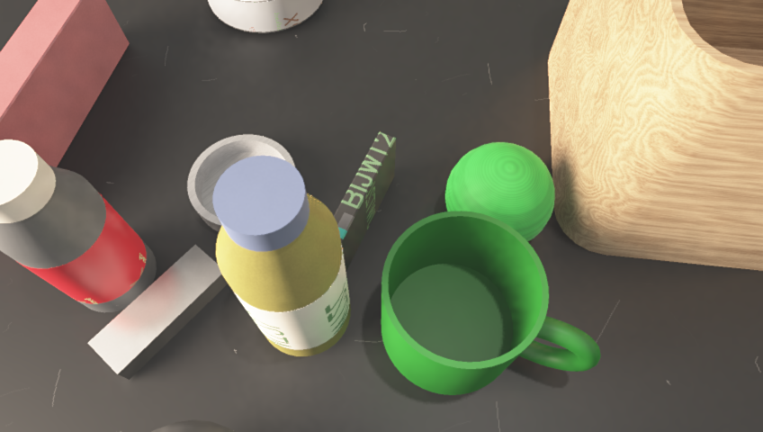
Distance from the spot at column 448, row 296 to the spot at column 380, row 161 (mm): 80mm
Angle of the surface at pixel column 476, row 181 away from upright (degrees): 53 deg
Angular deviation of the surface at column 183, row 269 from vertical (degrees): 90 deg
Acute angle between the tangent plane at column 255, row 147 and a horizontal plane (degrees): 87 deg
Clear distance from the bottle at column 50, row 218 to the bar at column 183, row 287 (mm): 6mm
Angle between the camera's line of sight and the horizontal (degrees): 63 deg
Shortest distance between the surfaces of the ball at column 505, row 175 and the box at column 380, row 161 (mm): 34mm
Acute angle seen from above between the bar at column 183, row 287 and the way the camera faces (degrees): 40 deg
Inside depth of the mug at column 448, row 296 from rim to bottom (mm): 57mm
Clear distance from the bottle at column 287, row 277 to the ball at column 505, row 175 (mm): 64mm
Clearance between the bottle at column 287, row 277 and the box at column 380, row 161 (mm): 3mm
